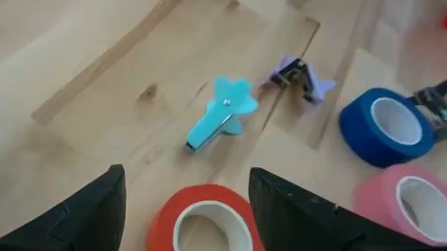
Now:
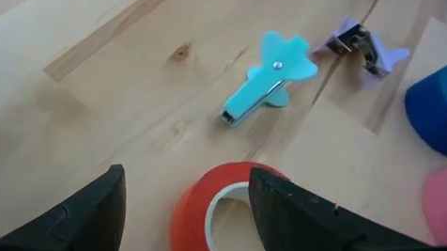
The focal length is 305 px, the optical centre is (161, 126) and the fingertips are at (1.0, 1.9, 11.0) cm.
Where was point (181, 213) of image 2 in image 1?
[153, 230]
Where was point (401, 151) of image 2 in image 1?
[337, 164]
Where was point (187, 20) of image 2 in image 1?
[153, 63]
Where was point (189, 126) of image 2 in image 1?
[158, 156]
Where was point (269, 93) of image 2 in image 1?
[224, 124]
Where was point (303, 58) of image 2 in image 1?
[247, 96]
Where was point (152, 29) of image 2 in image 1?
[123, 73]
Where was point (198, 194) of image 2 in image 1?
[167, 213]
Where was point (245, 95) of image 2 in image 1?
[204, 126]
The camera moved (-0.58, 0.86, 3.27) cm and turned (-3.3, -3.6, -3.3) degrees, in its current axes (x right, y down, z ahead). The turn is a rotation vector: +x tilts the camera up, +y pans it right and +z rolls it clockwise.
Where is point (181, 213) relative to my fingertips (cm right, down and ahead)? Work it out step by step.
Same point in image 1: (153, 230)
Lens distortion: small, but there's too little parallax to triangulate reliably
Depth ≈ 15.4 cm
Right of the camera = (x - centre x) × depth / focal length = (181 - 161) × 15.4 / 305 = 1.0 cm
Down from the camera = (y - centre y) × depth / focal length = (213 - 126) × 15.4 / 305 = 4.4 cm
From the fingertips = (right, down, depth) - fingertips = (1.0, 4.4, 15.4) - (1.0, 1.9, 11.0) = (0.0, 2.5, 4.4) cm
If I closed now, would that point be between the fingertips? no
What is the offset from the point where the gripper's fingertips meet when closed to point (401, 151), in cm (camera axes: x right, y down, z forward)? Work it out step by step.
Same point in image 1: (337, 164)
Lens distortion: small
With the camera's turn undone = (337, 164) rotated by (3.3, 3.6, 3.3) degrees = (360, 158)
Shift in x = 360 - 401 = -41 px
Pixels from centre = 360 - 161 = 199 px
Depth = (focal length × move right - pixels from centre × move ahead) / shift = (305 × (-0.58) - 199 × 3.27) / (-41) = (-176.9 - 650.73) / (-41) = -827.63 / (-41) = 20.2 cm
Right of the camera ≈ 16.1 cm
Down from the camera ≈ 1.7 cm
From the fingertips = (right, down, depth) - fingertips = (16.1, 1.7, 20.2) - (1.0, 1.9, 11.0) = (15.1, -0.2, 9.2) cm
If I closed now, would that point be between the fingertips? no
